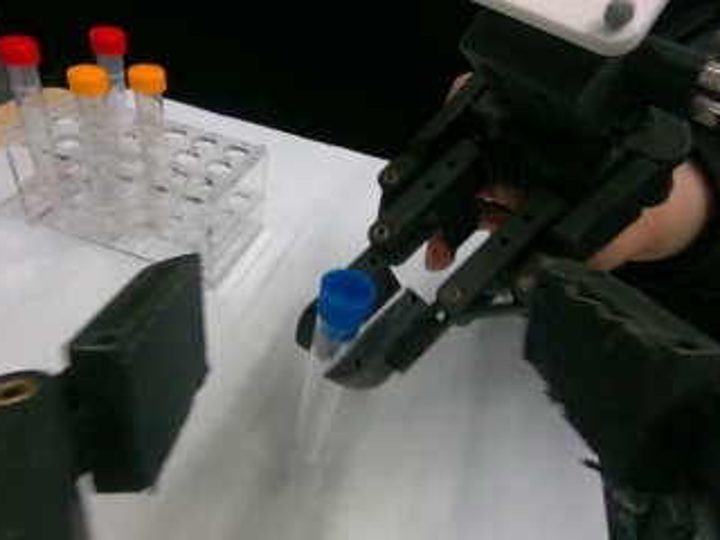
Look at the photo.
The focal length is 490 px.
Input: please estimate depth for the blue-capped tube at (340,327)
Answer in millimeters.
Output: 144 mm
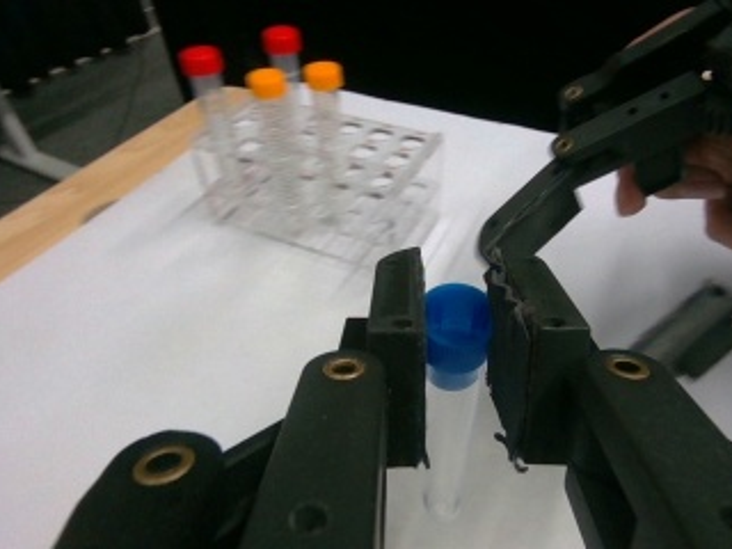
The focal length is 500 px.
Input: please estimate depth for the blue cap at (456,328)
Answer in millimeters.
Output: 91 mm
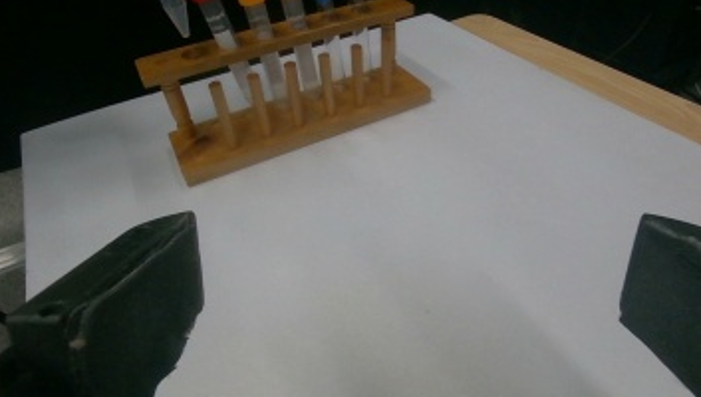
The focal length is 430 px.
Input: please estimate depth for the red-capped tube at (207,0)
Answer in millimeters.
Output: 335 mm
